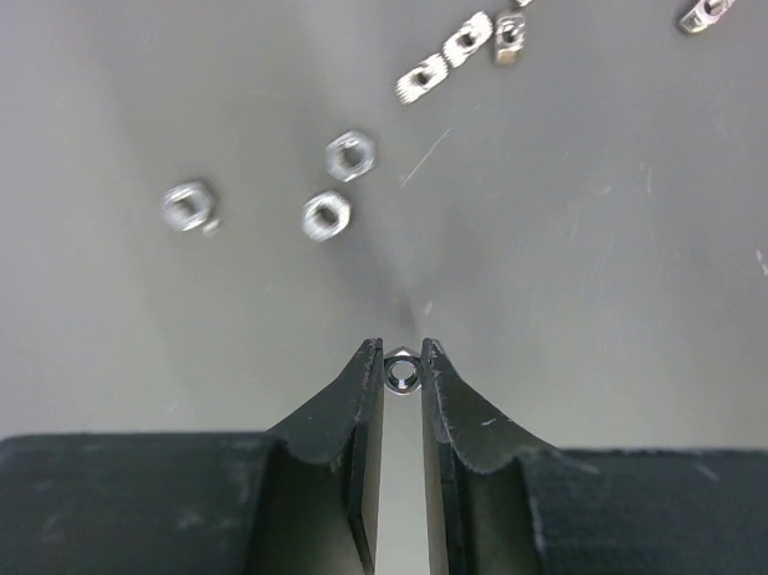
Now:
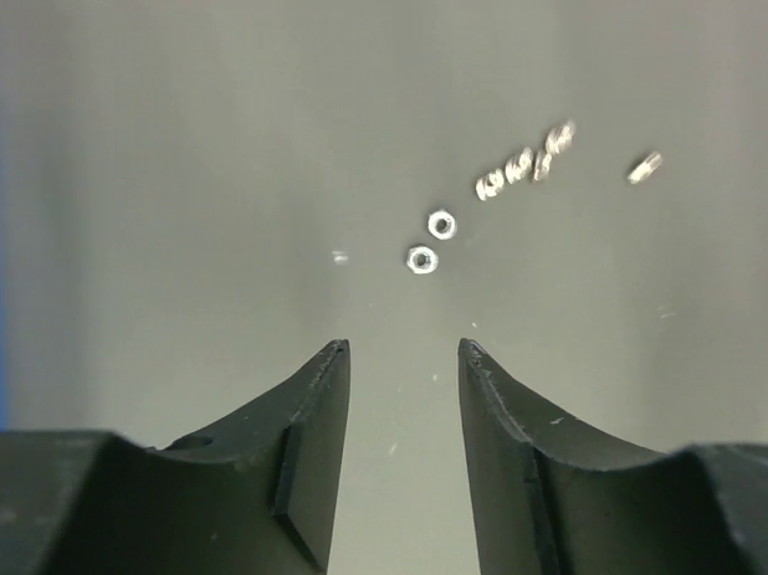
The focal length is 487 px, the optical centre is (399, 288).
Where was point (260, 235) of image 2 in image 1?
[93, 203]
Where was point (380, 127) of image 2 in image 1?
[234, 9]
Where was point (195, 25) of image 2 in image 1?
out of view
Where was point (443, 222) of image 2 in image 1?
[355, 152]
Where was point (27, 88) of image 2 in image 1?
out of view
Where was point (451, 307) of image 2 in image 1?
[389, 283]
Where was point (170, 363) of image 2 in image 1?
[20, 386]
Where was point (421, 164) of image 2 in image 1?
[308, 61]
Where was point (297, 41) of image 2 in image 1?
out of view
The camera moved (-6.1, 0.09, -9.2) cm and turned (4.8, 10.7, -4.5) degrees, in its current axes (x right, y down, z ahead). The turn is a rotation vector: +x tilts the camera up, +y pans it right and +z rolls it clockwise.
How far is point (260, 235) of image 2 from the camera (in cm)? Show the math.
Match in image 1: (93, 203)
Lens distortion: small
Without the rotation = (93, 203) rotated by (-4.8, -10.7, 4.5) degrees = (-39, 204)
Shift in x = -39 − 260 = -299 px
Pixels from centre = -39 − 399 = -438 px
Depth = (focal length × move right − pixels from centre × move ahead) ÷ shift = (487 × (-6.1) − (-438) × (-9.2)) ÷ (-299) = (-2970.7 − 4029.6) ÷ (-299) = -7000.3 ÷ (-299) = 23.4 cm
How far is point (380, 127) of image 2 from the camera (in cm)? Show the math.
Match in image 1: (234, 9)
Lens distortion: small
Without the rotation = (234, 9) rotated by (-4.8, -10.7, 4.5) degrees = (158, 26)
Shift in x = 158 − 380 = -222 px
Pixels from centre = 158 − 399 = -241 px
Depth = (focal length × move right − pixels from centre × move ahead) ÷ shift = (487 × (-6.1) − (-241) × (-9.2)) ÷ (-222) = (-2970.7 − 2217.2) ÷ (-222) = -5187.9 ÷ (-222) = 23.4 cm
